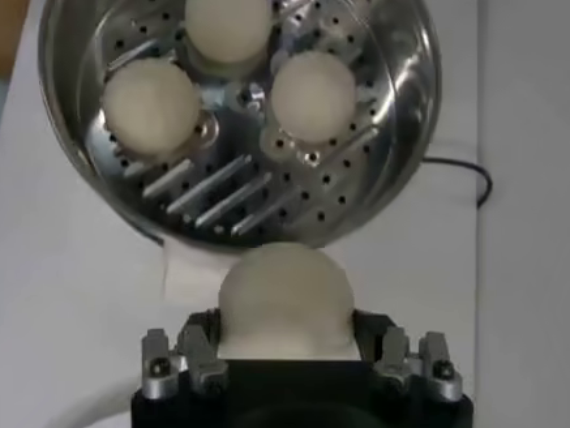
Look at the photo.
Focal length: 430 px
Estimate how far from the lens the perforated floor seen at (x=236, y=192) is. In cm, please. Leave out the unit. 36.9
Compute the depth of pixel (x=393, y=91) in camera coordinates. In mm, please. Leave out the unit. 395
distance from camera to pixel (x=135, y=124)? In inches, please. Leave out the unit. 13.0
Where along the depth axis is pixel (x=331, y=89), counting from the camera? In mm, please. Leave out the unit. 358
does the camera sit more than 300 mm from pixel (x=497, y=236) yes
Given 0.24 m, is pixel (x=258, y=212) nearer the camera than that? no
